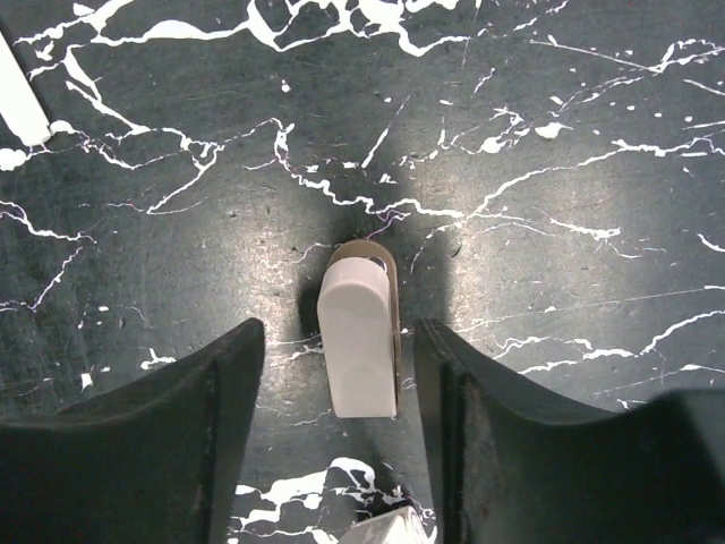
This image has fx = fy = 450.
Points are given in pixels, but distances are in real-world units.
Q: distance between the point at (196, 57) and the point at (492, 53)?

11.2 centimeters

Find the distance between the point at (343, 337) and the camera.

13.9 centimeters

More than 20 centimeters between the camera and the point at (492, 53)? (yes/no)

no

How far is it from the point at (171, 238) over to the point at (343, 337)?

9.1 centimeters

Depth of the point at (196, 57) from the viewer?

17.0 centimeters

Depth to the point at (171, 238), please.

18.2 centimeters

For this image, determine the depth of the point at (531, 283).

17.8 centimeters

